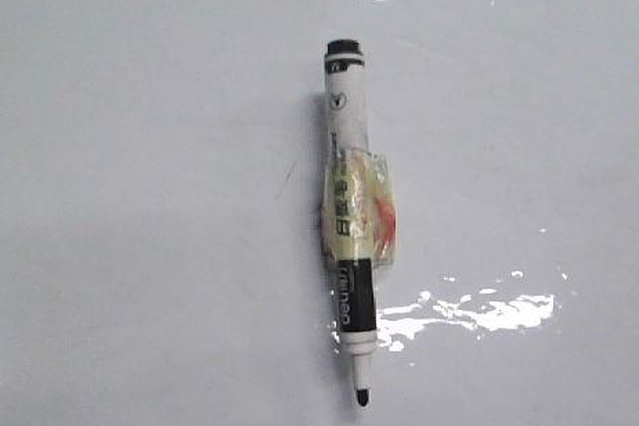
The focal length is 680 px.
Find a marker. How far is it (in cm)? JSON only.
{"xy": [345, 64], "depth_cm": 25.0}
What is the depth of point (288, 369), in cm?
27.8
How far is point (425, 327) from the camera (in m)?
0.284
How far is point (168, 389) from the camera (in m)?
0.274
